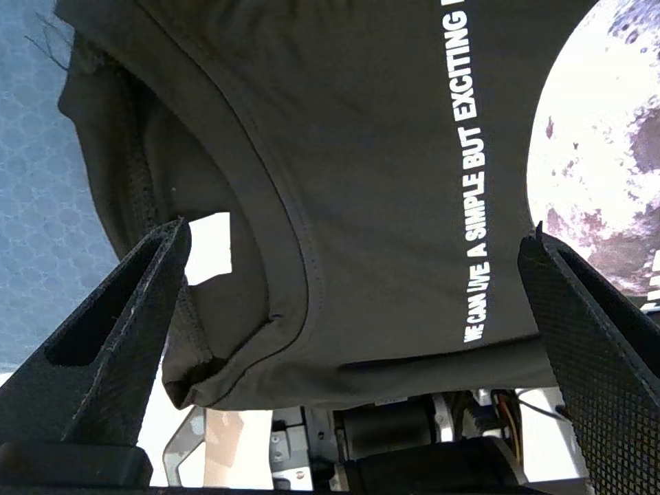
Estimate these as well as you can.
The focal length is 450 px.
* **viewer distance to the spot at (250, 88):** 150 millimeters
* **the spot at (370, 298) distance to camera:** 191 millimeters
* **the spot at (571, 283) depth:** 100 millimeters
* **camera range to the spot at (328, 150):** 162 millimeters
